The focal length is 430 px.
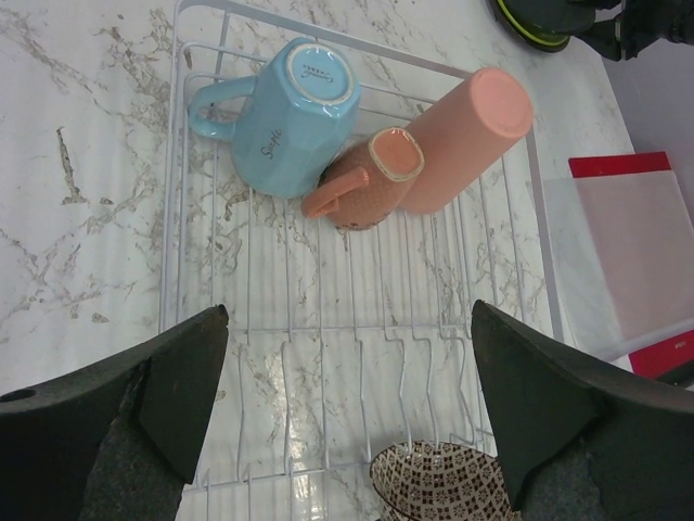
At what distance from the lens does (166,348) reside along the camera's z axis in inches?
4.00

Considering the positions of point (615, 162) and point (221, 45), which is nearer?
point (221, 45)

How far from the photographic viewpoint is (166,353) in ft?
0.331

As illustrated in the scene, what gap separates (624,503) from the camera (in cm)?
6.9

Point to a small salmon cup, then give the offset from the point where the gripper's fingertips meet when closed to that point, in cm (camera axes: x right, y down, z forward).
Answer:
(374,179), offset (1.7, -7.9, 16.5)

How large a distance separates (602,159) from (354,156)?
47.4 centimetres

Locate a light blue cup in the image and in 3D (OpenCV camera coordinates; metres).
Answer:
[287,121], at (-0.043, -0.092, 0.276)

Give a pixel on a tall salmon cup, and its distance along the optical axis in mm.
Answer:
(466, 135), 318 mm

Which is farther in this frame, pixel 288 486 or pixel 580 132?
pixel 580 132

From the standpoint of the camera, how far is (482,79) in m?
0.310

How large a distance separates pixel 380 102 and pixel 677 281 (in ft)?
1.705

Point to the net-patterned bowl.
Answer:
[445,490]

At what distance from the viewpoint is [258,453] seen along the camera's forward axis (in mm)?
332

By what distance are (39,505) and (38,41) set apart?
15.43 inches

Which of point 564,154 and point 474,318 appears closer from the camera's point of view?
point 474,318

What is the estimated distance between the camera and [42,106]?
0.320 metres

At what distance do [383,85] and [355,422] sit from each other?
1.158 ft

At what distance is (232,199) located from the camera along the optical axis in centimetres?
36.9

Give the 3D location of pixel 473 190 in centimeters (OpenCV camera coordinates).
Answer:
(14.0, -8.3, 49.4)

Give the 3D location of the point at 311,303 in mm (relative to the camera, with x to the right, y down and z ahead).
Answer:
(-37, 37, 378)

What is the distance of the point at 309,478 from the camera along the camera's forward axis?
1.129 ft
